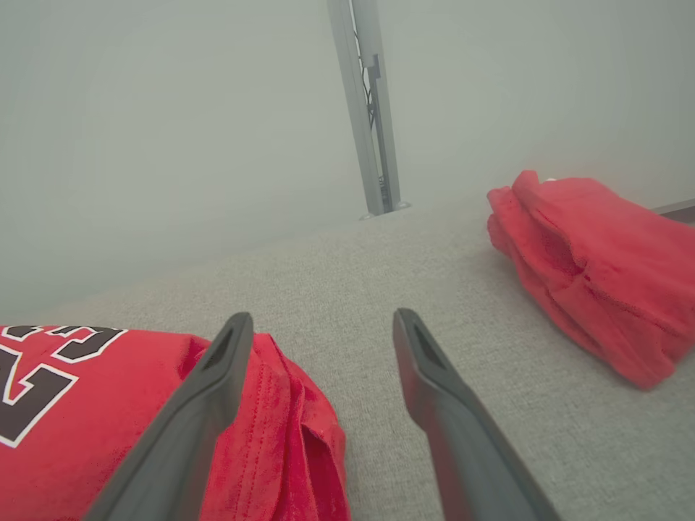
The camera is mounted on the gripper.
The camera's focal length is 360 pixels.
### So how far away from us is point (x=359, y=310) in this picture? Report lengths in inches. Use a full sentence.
Point (x=359, y=310) appears at a camera distance of 10.6 in.

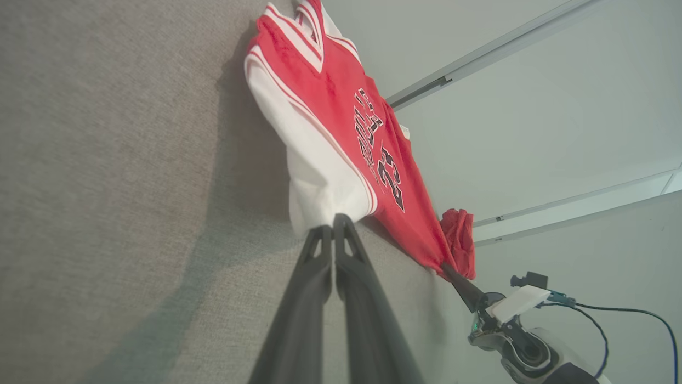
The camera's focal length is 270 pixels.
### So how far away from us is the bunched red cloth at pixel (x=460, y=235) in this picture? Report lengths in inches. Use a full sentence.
The bunched red cloth at pixel (x=460, y=235) appears at a camera distance of 22.1 in.

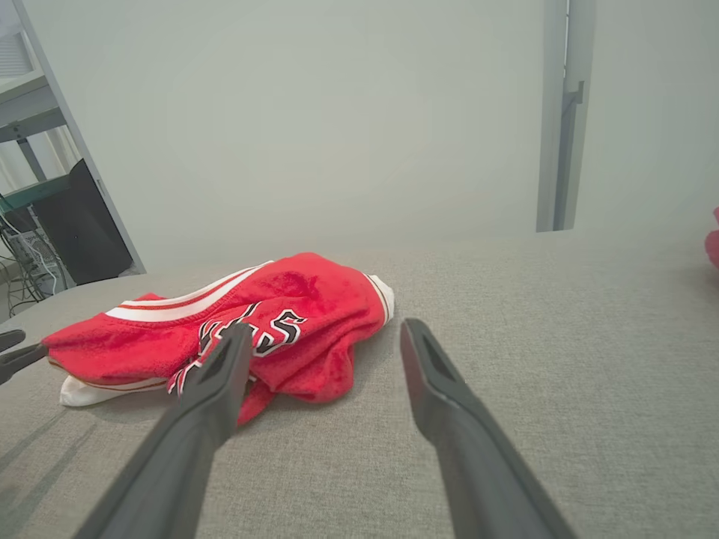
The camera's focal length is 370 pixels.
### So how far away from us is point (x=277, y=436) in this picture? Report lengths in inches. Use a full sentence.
Point (x=277, y=436) appears at a camera distance of 9.1 in.

